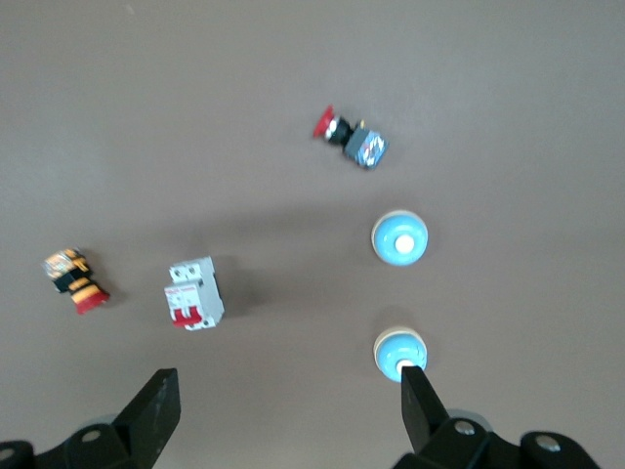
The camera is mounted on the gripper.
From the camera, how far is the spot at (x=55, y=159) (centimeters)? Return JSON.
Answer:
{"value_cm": 45.1}
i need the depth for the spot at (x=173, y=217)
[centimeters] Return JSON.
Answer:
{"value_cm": 45.8}
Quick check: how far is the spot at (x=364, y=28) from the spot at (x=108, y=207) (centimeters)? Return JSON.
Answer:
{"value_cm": 36.4}
